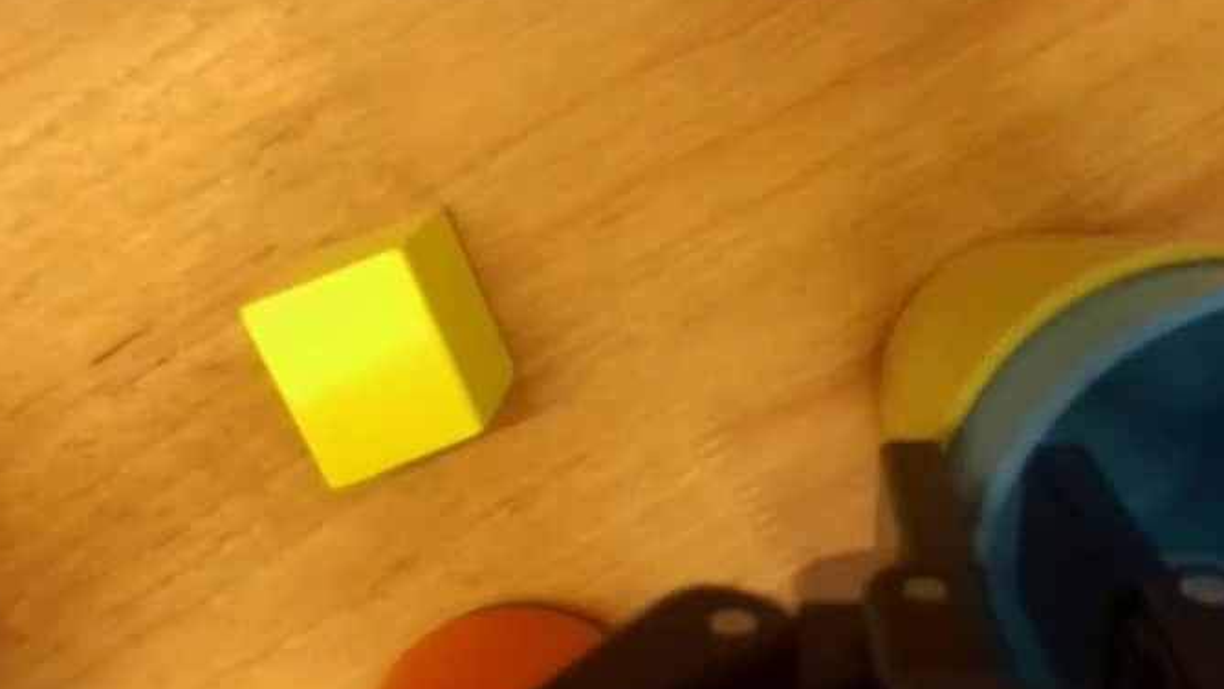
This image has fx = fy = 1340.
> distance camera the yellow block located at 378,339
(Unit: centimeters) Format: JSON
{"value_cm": 21.6}
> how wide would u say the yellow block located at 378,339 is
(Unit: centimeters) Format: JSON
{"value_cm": 3.8}
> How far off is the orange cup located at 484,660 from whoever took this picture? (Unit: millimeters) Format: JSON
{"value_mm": 237}
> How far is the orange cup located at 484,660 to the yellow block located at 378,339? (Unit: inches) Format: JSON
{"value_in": 2.4}
